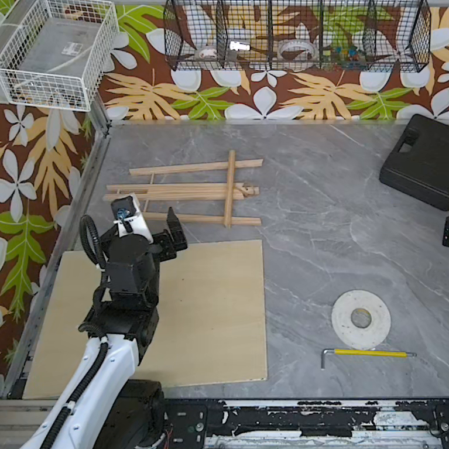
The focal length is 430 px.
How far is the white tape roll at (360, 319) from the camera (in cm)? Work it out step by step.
Edges: (340, 340), (381, 298)
Actual span ~ 12.3 cm
Apparent span = sqrt((381 - 340)**2 + (340 - 298)**2) = 59 px
Distance from the camera = focal length * actual span / apparent span = 430 * 12.3 / 59 = 89.6 cm
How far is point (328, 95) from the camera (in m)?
1.20
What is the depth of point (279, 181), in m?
1.10
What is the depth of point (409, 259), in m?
0.97
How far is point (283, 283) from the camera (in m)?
0.93
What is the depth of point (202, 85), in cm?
117.2
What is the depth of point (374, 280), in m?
0.94
